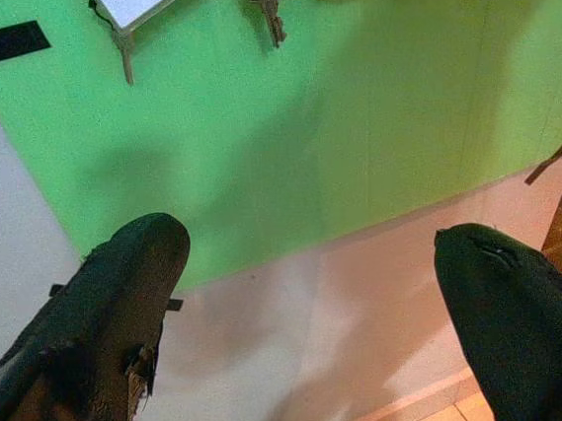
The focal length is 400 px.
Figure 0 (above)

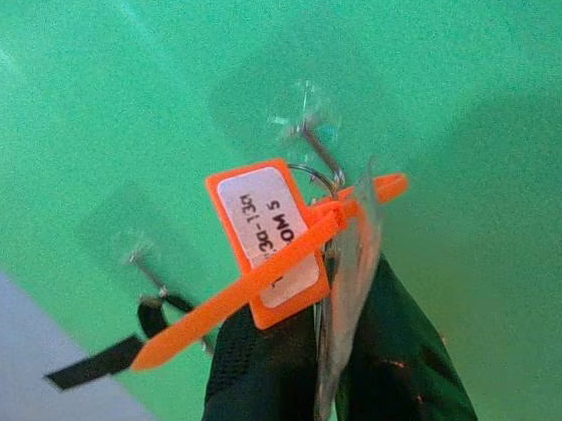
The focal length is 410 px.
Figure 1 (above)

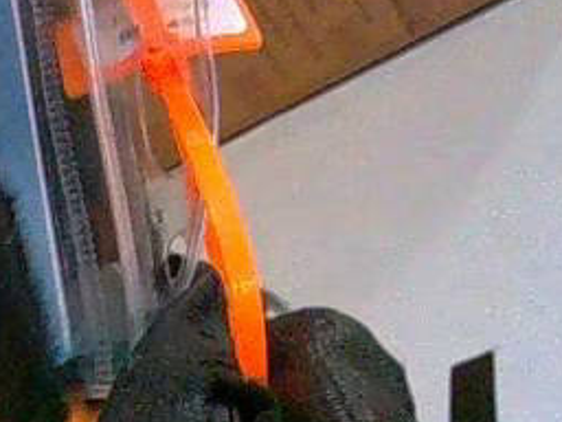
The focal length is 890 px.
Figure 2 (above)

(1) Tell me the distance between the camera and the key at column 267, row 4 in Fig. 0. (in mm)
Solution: 279mm
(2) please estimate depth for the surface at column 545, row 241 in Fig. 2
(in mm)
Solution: 394mm
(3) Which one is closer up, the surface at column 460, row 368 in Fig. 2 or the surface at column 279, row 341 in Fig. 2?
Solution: the surface at column 279, row 341 in Fig. 2
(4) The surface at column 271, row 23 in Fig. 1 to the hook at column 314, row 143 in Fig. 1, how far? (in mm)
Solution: 39mm
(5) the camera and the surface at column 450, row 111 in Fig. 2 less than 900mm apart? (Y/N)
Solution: Y
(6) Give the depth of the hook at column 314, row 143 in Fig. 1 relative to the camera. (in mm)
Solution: 137mm
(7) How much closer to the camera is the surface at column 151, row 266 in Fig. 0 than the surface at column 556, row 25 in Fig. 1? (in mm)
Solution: 25mm
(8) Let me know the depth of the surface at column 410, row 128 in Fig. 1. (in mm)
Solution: 127mm
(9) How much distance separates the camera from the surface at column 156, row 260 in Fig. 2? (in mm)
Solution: 111mm
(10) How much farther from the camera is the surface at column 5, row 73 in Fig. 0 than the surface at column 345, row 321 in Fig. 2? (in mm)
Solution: 170mm
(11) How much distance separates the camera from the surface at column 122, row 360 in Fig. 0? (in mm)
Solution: 67mm
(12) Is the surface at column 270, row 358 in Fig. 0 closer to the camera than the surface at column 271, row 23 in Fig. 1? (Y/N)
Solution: N
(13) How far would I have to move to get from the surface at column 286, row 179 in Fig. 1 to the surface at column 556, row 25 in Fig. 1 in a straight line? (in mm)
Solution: 82mm
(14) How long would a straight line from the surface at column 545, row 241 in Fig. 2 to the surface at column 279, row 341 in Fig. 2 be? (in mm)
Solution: 332mm
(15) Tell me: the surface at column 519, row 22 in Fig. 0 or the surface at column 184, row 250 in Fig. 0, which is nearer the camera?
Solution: the surface at column 184, row 250 in Fig. 0
